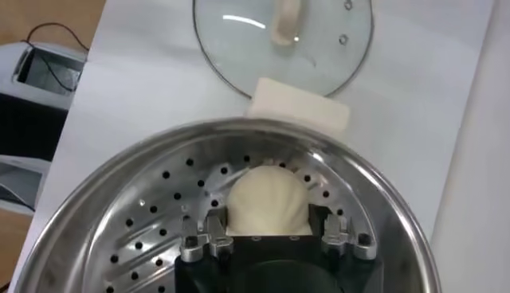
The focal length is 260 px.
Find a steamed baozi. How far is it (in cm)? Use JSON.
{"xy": [265, 199], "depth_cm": 22.3}
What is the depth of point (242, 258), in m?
0.147
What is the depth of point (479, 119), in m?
0.406
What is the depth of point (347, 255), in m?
0.152
